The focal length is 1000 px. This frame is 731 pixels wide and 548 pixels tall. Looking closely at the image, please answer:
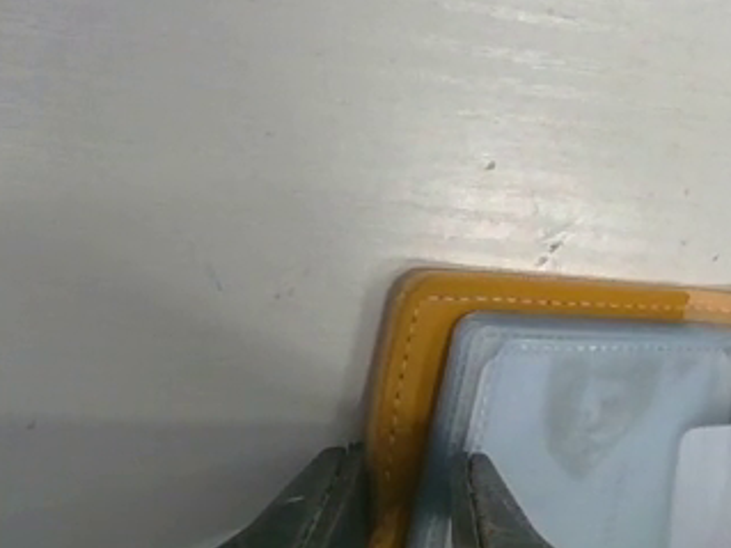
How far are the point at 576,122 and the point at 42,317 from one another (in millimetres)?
80

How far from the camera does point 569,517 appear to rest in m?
0.160

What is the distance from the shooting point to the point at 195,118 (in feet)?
0.405

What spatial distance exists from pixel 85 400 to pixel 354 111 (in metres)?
0.051

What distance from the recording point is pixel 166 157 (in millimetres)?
124

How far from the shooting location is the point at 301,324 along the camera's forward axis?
140 millimetres

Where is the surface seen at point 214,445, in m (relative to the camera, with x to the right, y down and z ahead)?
(-0.021, 0.024, 0.140)

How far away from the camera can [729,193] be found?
0.168m

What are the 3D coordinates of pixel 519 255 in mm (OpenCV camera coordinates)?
(24, -3, 152)

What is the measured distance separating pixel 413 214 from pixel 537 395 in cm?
3.5

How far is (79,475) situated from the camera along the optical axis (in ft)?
0.436

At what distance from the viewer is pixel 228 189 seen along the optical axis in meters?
0.128

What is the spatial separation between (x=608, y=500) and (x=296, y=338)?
0.062 meters

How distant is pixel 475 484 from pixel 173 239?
0.049 meters

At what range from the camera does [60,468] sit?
0.131m

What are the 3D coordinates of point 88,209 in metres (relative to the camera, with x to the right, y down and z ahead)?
(-0.033, -0.007, 0.122)

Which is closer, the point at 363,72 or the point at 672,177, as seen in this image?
the point at 363,72

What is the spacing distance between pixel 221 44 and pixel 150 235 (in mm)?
25

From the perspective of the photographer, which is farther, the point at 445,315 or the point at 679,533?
the point at 679,533

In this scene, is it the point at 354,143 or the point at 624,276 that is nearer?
the point at 354,143

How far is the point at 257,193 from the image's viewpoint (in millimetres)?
130
